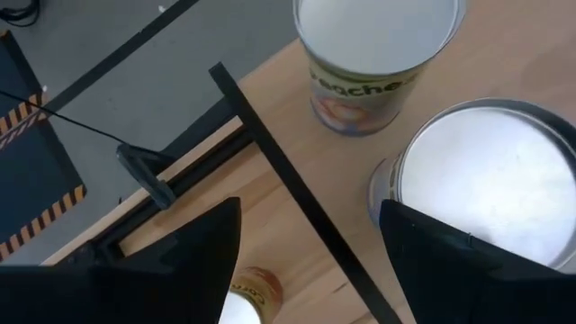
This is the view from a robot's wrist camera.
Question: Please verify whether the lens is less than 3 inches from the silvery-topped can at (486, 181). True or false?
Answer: False

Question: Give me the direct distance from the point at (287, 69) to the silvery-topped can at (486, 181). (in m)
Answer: 0.159

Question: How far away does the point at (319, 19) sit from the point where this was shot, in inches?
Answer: 4.7

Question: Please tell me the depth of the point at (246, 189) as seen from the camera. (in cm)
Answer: 36.4

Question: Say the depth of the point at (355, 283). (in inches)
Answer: 6.4

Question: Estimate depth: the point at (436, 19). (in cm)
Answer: 11.1

